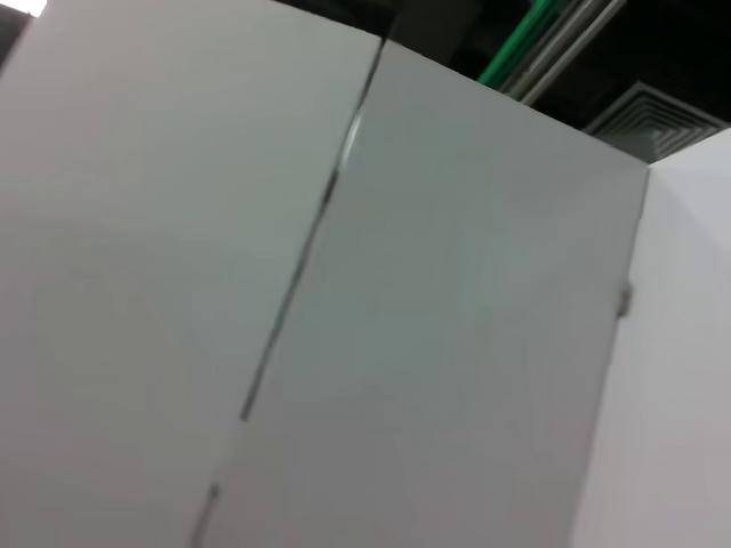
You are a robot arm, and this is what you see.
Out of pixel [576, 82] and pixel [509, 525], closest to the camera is pixel [509, 525].
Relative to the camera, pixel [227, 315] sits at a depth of 738 millimeters.
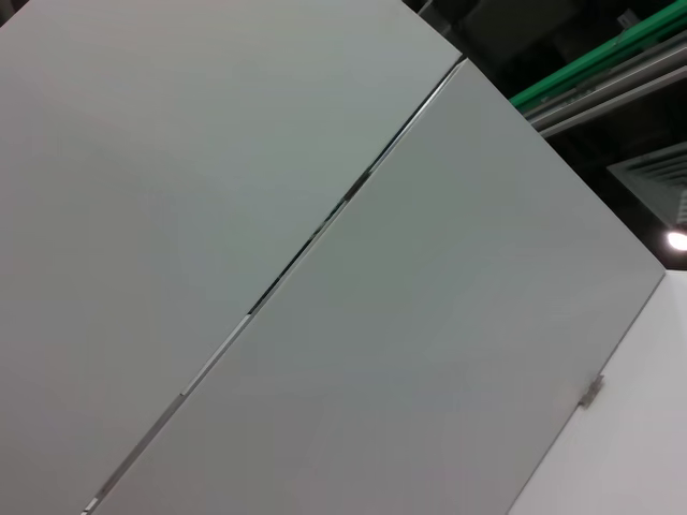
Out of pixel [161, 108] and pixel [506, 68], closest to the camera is pixel [161, 108].
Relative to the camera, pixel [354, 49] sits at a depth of 762 millimeters.
